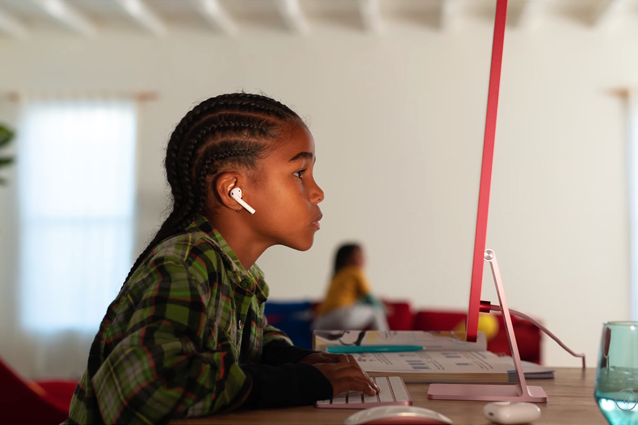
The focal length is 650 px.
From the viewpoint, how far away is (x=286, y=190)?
108cm

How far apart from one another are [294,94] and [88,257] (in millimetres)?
2123

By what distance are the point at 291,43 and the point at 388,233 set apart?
5.77ft

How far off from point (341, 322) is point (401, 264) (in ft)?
3.75

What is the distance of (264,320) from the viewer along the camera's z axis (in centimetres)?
126

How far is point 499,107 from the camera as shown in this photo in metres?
5.04

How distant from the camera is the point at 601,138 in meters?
5.06

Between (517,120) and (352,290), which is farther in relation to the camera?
(517,120)

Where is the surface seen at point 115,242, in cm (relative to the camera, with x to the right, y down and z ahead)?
(-164, 24, 523)

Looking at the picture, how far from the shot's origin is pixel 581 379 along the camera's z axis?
1.10 meters

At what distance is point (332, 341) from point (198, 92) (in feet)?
14.5

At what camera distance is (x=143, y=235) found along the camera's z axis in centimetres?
532

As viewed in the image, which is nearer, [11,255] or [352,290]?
[352,290]

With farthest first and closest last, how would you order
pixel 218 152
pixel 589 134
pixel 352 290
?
pixel 589 134, pixel 352 290, pixel 218 152

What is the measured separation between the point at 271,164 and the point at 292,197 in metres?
0.07

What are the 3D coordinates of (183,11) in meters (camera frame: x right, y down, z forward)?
(-1.09, -1.61, 5.21)

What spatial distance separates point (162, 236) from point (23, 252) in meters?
4.77

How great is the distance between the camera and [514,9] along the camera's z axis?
199 inches

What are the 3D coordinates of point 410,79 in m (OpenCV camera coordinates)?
(0.74, -1.07, 5.23)

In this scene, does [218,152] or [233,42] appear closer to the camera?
[218,152]

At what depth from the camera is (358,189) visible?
5219mm

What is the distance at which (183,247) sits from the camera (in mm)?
898

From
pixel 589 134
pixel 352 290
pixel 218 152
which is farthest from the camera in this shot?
pixel 589 134
